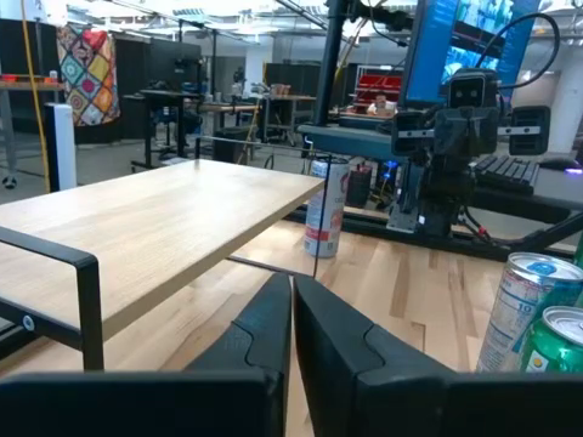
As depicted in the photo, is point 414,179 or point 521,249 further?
point 414,179

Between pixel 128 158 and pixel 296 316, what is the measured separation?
514.1 centimetres

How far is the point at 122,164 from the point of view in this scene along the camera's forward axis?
14.705ft

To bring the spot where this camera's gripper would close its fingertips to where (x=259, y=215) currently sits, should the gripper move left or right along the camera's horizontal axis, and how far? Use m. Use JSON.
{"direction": "left", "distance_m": 0.029}

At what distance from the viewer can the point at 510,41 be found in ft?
4.300

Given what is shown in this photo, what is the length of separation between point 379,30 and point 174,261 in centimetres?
118.6

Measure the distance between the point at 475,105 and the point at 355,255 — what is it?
0.919ft

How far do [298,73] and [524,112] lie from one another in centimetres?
479.0

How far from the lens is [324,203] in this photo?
0.552 metres

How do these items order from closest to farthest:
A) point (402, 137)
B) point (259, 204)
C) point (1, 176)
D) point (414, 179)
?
point (259, 204), point (402, 137), point (414, 179), point (1, 176)

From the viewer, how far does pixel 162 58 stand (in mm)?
3751

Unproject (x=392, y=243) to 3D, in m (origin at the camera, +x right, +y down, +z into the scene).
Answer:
(0.183, 0.046, 0.737)

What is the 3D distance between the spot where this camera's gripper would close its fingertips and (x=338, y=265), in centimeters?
51.5

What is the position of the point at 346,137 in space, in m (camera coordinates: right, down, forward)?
(0.157, -0.234, 1.163)

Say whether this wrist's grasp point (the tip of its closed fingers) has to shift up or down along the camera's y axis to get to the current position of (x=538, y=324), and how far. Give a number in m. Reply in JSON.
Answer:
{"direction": "down", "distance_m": 0.050}

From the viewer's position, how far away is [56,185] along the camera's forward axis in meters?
2.389

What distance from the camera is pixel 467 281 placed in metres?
0.612

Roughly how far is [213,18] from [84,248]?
16.860 ft

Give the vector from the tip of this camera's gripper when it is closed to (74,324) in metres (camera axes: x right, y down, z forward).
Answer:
(-0.098, 0.028, 0.059)

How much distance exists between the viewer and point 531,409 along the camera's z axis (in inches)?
1.46

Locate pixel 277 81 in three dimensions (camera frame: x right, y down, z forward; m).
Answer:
(-0.190, -1.741, 5.032)

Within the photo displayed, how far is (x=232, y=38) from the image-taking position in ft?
15.896

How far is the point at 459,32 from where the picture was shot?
3.512ft

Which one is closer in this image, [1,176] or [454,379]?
[454,379]

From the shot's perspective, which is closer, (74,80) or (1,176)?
(1,176)

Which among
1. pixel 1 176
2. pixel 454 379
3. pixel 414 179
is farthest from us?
pixel 1 176

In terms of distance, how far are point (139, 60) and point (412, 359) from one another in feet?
17.266
